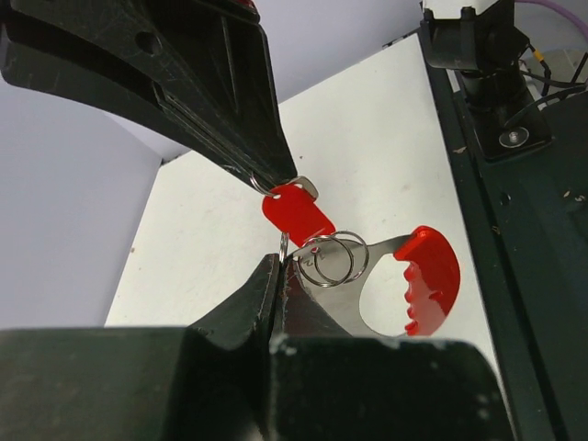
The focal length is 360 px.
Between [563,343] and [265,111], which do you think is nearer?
[265,111]

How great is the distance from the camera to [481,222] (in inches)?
15.74

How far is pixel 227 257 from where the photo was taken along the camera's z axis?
2.045 ft

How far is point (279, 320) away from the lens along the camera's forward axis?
85 mm

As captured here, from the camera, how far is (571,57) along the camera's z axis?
17.05 inches

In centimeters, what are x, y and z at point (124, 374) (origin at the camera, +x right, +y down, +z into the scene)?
(-1.5, 1.3, 3.2)

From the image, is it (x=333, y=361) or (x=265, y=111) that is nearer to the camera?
(x=333, y=361)

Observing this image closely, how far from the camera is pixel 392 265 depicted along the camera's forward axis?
43.5cm

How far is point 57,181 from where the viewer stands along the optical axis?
757 mm

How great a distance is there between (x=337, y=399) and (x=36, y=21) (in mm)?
175

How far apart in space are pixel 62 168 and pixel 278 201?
78.2cm

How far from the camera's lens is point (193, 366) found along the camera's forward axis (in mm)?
39

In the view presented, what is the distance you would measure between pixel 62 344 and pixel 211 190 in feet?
2.46

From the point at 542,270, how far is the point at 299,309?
0.34 m

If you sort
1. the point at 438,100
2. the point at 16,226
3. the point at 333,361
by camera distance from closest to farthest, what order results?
1. the point at 333,361
2. the point at 438,100
3. the point at 16,226

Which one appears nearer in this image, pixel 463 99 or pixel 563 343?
pixel 563 343

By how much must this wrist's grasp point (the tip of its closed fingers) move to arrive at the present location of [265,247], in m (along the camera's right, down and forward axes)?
(-0.038, 0.020, 0.431)

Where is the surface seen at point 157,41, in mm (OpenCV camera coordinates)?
(-53, -72, 142)

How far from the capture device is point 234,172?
0.18 metres

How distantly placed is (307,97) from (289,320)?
0.71 metres

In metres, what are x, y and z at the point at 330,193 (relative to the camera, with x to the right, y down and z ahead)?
(0.059, -0.048, 0.558)

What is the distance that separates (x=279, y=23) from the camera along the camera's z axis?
69.7cm

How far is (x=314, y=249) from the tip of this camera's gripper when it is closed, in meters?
0.02

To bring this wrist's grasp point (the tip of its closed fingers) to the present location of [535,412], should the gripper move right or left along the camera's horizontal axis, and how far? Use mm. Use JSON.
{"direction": "right", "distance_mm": 203}

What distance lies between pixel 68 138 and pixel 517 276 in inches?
34.92

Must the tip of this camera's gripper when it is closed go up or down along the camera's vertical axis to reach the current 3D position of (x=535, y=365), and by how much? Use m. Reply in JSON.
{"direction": "down", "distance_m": 0.104}

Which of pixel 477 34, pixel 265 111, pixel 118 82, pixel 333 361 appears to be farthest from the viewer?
pixel 477 34
